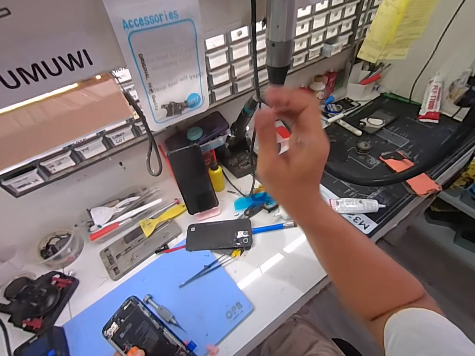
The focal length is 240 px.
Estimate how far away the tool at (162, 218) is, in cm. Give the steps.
Opposite edges: (143, 232), (184, 203)
True span parallel to the image plane ≈ 12.9 cm
Span in pixels = √((184 - 143)² + (232 - 203)²) = 50 px
Depth = focal length × true span / span in pixels = 240 × 12.9 / 50 = 61.9 cm
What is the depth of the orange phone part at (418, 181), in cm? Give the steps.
Opposite edges: (385, 153), (432, 193)
True span parallel to the image plane ≈ 17.0 cm
Span in pixels = √((432 - 385)² + (193 - 153)²) = 62 px
Depth = focal length × true span / span in pixels = 240 × 17.0 / 62 = 65.8 cm
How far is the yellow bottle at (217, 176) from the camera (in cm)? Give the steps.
Opposite edges: (212, 161), (221, 191)
True span parallel to the image plane ≈ 8.5 cm
Span in pixels = √((221 - 212)² + (191 - 161)²) = 31 px
Depth = focal length × true span / span in pixels = 240 × 8.5 / 31 = 65.8 cm
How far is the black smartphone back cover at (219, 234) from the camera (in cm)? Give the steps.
Opposite edges: (186, 236), (252, 234)
True span parallel to the image plane ≈ 16.1 cm
Span in pixels = √((252 - 186)² + (236 - 234)²) = 66 px
Depth = focal length × true span / span in pixels = 240 × 16.1 / 66 = 58.5 cm
